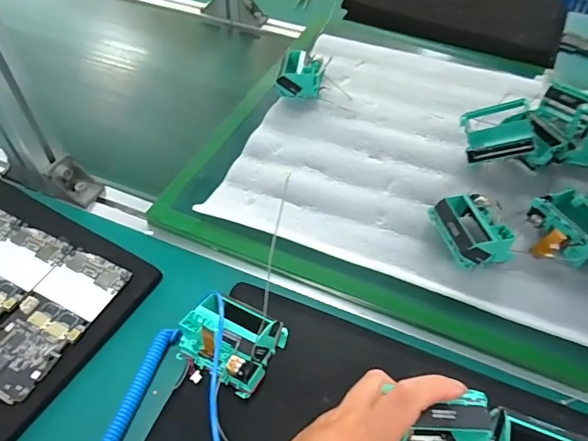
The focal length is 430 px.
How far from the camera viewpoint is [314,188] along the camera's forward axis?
0.472 metres

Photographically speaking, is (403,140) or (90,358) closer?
(90,358)

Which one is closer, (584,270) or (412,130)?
(584,270)

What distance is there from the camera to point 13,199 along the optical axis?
1.498 feet

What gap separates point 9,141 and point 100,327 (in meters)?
0.211

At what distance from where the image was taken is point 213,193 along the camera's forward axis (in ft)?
1.517

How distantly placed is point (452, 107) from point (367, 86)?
0.384 ft

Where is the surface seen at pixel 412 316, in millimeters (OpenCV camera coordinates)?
(113, 92, 413)

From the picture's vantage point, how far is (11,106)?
0.406 meters

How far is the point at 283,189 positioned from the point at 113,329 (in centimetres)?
21.6

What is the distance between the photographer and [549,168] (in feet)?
1.638

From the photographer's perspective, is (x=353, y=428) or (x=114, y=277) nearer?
(x=353, y=428)

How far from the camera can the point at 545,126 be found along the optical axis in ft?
1.642

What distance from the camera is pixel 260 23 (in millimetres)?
748

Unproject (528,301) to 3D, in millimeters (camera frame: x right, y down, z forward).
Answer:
(217, 75, 399)

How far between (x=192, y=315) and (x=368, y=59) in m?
0.484

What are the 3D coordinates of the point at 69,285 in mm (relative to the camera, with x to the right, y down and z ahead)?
(-203, 58, 391)

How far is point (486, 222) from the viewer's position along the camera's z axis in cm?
40.4

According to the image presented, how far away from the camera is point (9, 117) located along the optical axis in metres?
0.410

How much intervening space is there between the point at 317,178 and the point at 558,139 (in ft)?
0.903

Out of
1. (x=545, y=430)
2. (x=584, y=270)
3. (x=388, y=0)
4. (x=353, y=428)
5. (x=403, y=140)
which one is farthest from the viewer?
(x=388, y=0)

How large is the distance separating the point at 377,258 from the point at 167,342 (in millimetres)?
204

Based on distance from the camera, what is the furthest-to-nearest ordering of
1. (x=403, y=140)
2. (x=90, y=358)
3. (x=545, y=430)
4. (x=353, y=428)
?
(x=403, y=140)
(x=90, y=358)
(x=545, y=430)
(x=353, y=428)
